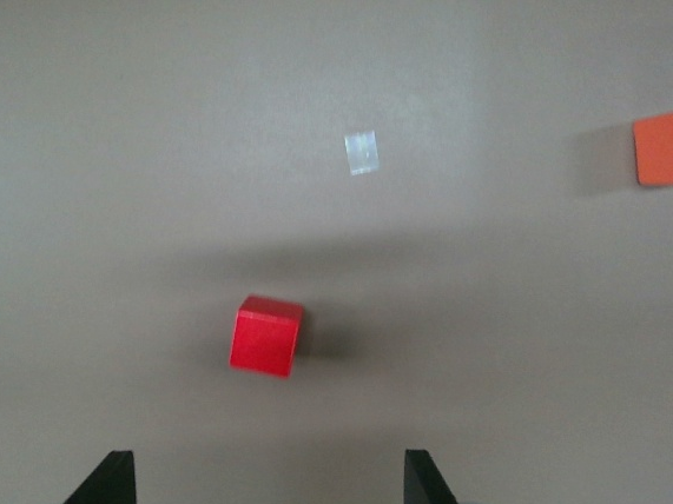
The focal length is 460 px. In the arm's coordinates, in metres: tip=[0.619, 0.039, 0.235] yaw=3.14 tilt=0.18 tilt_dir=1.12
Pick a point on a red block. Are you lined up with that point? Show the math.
Red block: at (265, 332)
Where the gripper would land: (308, 293)
Error right in the picture ≈ -0.031 m
Error up in the picture ≈ -0.019 m
Picture right, in the arm's axes = (cos(yaw), sin(yaw)) = (cos(3.14), sin(3.14)) = (-1.000, 0.002)
Picture up, in the arm's axes = (-sin(yaw), cos(yaw)) = (-0.002, -1.000)
Move = error right × picture right + error up × picture up = -0.031 × (-1.000, 0.002) + (-0.019) × (-0.002, -1.000) = (0.031, 0.019) m
Target = tip + move = (0.619, 0.039) + (0.031, 0.019) = (0.650, 0.058) m
Length of the move = √(0.031² + 0.019²) = 0.036 m
Lined up (within 0.02 m)? 0.036 ≥ 0.02, so no
